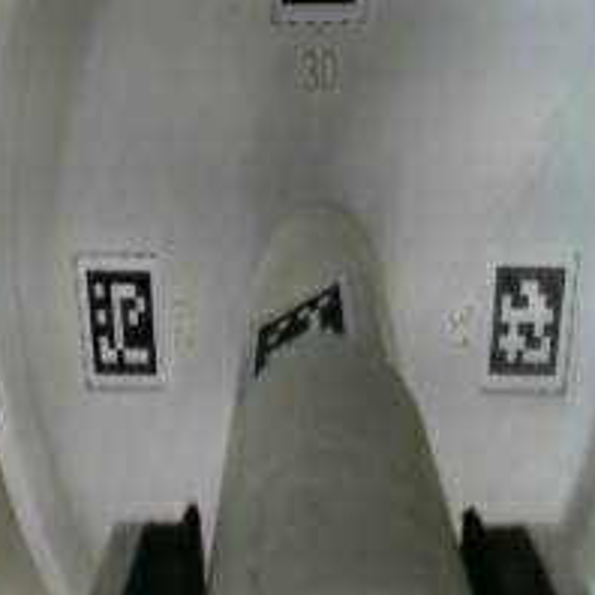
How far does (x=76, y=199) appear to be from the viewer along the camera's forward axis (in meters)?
0.137

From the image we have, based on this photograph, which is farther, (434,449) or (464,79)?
(434,449)

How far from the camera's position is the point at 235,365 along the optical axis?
0.145m

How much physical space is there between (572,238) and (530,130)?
0.072ft

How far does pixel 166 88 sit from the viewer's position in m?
0.130

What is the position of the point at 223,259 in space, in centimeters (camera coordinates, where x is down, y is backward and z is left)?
(-0.6, -13.9, 2.2)

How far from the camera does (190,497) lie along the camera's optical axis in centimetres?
15.4

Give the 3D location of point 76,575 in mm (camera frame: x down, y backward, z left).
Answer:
(50, -153, 71)

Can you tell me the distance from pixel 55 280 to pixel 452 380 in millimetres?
119

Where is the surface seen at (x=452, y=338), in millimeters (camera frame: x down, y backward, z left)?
(7, -140, -46)

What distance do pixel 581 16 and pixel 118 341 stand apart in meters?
0.138

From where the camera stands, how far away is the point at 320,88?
0.129 metres

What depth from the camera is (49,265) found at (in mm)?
140

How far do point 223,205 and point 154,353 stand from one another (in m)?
0.034

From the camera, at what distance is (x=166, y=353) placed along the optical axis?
145 mm

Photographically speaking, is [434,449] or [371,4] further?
[434,449]

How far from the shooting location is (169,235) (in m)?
0.138

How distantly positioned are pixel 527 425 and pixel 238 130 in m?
0.099

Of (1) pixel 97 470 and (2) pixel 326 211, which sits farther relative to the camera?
(1) pixel 97 470

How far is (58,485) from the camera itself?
0.152m

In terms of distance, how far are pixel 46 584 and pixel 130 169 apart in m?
0.078
